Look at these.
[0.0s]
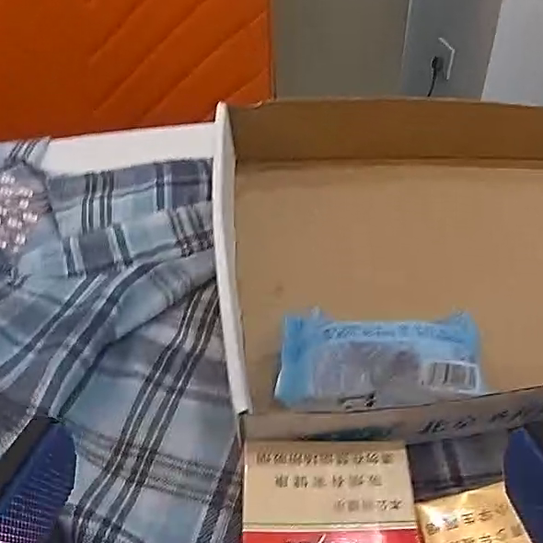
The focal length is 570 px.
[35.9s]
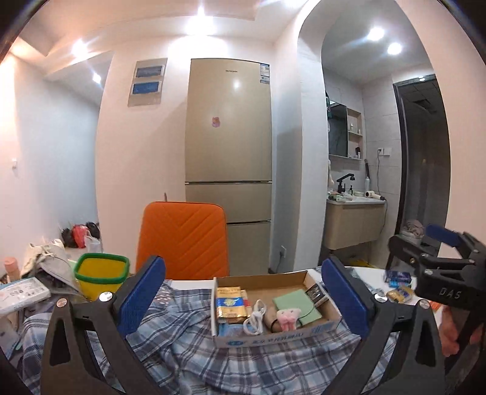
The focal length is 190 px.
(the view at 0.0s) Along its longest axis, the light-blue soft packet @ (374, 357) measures eight centimetres.
